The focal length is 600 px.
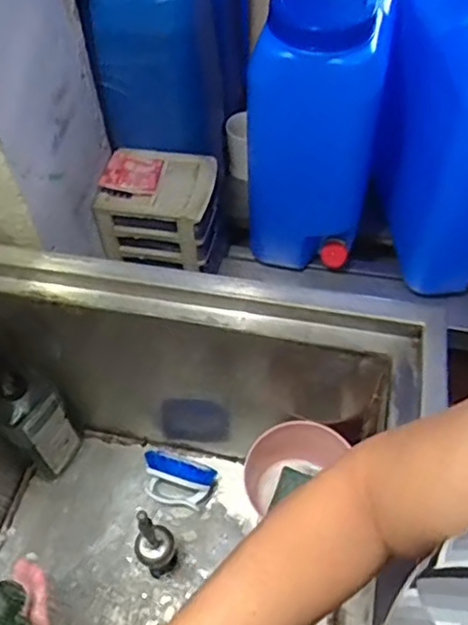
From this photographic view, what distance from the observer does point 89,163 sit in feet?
2.905

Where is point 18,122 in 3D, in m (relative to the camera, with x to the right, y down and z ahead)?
(-0.237, -0.209, 0.659)

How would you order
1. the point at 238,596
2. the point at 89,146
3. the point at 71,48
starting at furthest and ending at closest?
the point at 89,146, the point at 71,48, the point at 238,596

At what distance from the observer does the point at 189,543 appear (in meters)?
0.944

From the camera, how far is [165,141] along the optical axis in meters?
0.987

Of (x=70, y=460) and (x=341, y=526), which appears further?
(x=70, y=460)

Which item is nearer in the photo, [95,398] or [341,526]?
[341,526]

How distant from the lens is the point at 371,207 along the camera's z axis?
1.021 meters

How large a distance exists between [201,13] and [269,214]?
1.048ft

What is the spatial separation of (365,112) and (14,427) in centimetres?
64.1

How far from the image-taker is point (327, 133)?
812 millimetres

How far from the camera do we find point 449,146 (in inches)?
31.49

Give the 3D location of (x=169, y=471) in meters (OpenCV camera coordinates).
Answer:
(-0.102, 0.247, 0.952)

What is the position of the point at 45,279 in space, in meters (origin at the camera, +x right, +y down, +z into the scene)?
(-0.226, -0.040, 0.724)

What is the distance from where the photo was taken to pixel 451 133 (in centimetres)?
77.4

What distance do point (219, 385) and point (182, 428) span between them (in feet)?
0.365

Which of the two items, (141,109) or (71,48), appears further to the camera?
(141,109)

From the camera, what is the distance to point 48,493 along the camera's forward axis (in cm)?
100.7

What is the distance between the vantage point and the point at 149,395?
3.587 feet

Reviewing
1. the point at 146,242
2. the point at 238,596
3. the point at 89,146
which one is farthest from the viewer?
the point at 146,242

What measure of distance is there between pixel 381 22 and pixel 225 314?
0.414m

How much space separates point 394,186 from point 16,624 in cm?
74.8

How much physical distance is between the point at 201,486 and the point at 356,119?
59.0 centimetres
